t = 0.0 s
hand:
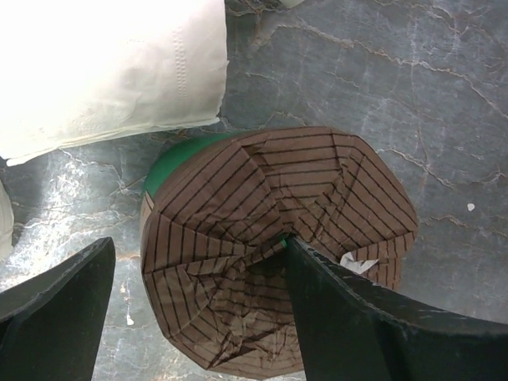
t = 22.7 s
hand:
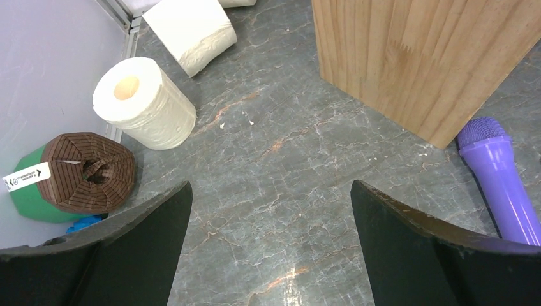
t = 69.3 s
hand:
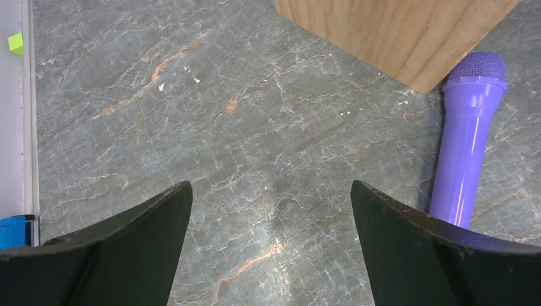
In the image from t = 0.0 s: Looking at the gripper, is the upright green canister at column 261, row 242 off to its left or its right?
Horizontally, the upright green canister at column 261, row 242 is offset from the gripper to the right.
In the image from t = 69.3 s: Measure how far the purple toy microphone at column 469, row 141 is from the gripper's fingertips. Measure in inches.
Distance from the fingertips to the purple toy microphone at column 469, row 141: 7.9 inches.
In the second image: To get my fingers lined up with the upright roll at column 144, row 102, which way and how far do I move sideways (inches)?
The lateral move that lines the hand up with the upright roll at column 144, row 102 is 6.4 inches to the left.
